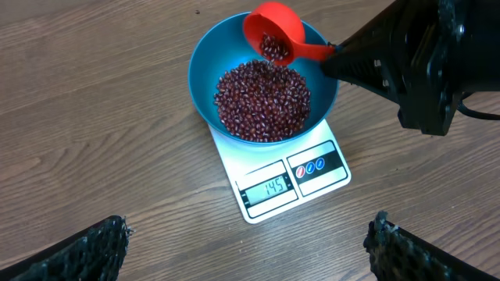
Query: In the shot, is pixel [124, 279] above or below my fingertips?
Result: Below.
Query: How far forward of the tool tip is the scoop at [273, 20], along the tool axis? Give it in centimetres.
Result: Approx. 18 centimetres.
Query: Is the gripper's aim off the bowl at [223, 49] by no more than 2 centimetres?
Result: No.
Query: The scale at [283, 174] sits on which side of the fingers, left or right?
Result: Right.
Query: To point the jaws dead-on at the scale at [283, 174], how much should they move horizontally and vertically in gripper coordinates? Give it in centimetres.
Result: Right by 4 centimetres; down by 11 centimetres.
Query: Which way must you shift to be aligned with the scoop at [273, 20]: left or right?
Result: Right.
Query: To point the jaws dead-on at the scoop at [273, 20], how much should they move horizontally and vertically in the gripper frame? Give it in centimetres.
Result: Right by 2 centimetres; up by 7 centimetres.
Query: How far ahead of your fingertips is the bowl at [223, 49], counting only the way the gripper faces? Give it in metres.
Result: Approx. 0.27 metres.
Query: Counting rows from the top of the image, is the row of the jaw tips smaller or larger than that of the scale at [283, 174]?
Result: Larger.
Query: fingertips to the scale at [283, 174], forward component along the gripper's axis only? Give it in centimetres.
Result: Approx. 21 centimetres.
